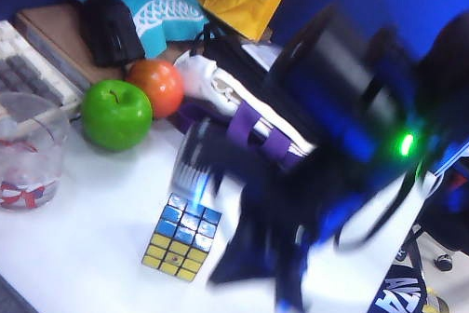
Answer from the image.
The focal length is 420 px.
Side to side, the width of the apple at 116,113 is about 7.6 centimetres.
